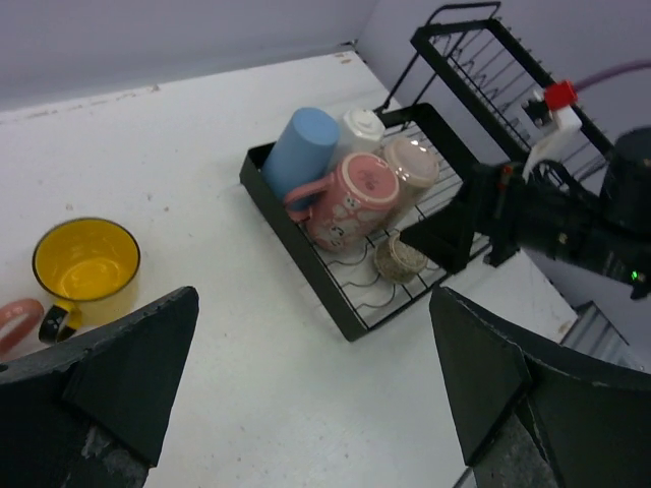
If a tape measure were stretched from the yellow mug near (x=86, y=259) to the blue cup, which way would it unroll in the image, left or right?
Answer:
Right.
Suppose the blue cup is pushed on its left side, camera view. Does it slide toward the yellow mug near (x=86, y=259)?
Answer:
No.
